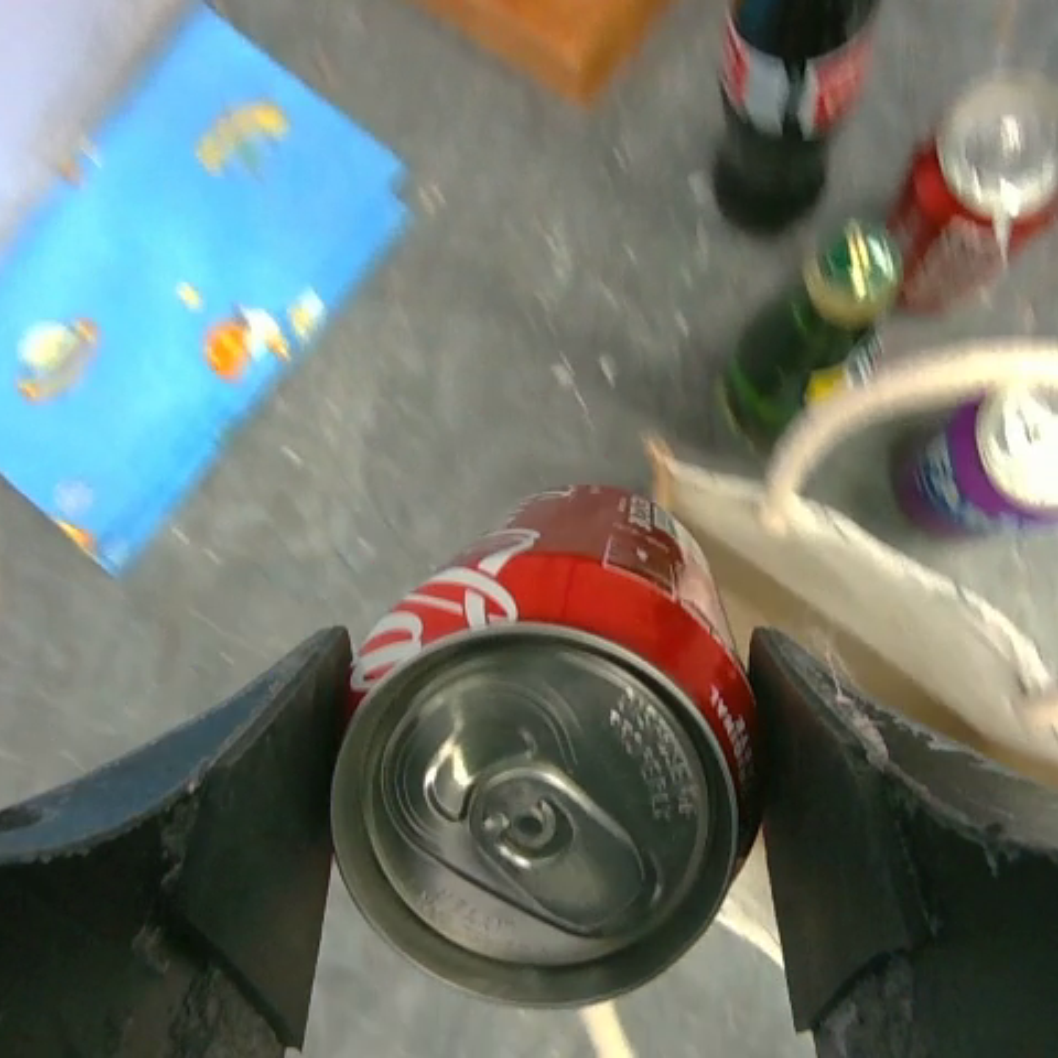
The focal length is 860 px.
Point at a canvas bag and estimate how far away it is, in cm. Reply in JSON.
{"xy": [895, 629], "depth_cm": 36.5}
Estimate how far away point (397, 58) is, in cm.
49.7
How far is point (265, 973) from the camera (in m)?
0.094
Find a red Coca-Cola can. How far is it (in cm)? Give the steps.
Position in the image: (988, 181)
Opposite edges: (920, 151), (1031, 239)
Apparent size = sqrt((1031 - 920)^2 + (239 - 151)^2) = 142 px
Physical size: about 5.8 cm
Depth = focal length * physical size / apparent size = 860 * 5.8 / 142 = 35.1 cm
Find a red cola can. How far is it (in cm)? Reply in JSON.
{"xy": [543, 794], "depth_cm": 10.8}
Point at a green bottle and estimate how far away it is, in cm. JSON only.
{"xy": [807, 347], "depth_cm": 31.8}
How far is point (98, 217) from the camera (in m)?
0.499
